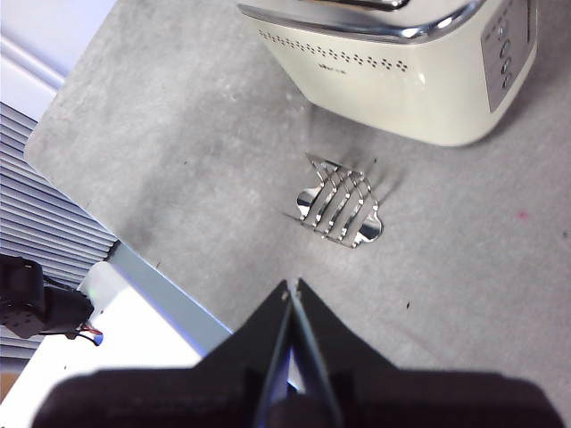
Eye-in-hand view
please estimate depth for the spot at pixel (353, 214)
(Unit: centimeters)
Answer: Approx. 45.1 cm
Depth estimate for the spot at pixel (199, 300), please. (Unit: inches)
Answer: Approx. 20.2 in
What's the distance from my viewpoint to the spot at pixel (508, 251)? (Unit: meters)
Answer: Approx. 0.366 m
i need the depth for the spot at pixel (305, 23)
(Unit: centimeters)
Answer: Approx. 33.6 cm
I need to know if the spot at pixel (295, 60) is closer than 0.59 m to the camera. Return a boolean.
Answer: True
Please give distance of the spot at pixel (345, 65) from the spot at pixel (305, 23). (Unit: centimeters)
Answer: Approx. 4.9 cm
